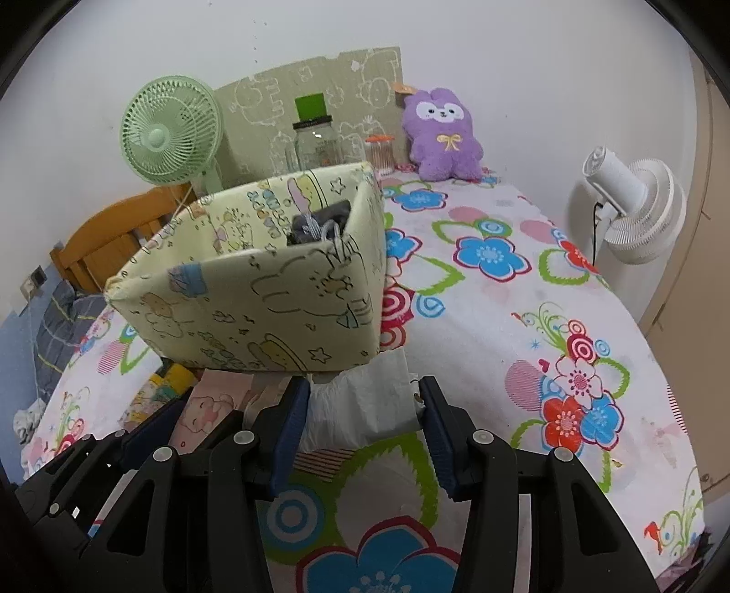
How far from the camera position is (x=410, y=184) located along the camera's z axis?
1.459ft

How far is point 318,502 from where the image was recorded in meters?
0.124

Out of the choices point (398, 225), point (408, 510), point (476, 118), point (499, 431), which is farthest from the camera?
point (476, 118)

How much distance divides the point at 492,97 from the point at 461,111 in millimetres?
135

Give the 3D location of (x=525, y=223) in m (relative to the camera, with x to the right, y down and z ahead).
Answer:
(0.207, -0.113, 0.302)

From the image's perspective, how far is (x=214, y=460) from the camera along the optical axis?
0.204 ft

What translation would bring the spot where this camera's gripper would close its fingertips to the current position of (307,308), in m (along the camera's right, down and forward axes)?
(-0.029, -0.039, 0.013)

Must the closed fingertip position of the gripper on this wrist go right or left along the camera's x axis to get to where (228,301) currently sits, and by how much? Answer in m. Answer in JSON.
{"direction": "left", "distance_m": 0.074}

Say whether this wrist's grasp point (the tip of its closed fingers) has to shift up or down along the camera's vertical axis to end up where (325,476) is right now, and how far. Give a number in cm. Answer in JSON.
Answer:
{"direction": "down", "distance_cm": 5.4}

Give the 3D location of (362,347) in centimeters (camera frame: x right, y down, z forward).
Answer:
(0.0, 2.0, 16.1)

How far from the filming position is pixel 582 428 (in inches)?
4.77

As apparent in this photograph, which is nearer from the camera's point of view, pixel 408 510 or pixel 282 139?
pixel 408 510

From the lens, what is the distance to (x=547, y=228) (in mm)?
291

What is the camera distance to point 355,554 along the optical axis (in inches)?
3.96

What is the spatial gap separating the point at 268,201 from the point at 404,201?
0.705 feet

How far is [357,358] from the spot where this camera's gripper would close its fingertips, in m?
0.040

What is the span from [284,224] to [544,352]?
0.252m

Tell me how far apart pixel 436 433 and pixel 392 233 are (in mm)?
266

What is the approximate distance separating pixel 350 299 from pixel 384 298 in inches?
4.01

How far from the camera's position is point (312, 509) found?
4.78 inches

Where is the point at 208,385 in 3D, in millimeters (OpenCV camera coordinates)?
(-92, 43, 145)

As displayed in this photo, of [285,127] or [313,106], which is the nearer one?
[313,106]

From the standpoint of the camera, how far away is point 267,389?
0.460ft

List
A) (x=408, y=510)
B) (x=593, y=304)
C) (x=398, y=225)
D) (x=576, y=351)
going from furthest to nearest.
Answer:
(x=398, y=225), (x=593, y=304), (x=576, y=351), (x=408, y=510)

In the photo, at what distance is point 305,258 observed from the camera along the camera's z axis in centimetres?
12.0

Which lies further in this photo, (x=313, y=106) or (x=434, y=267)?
(x=313, y=106)

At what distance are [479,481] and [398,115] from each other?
2.062 ft
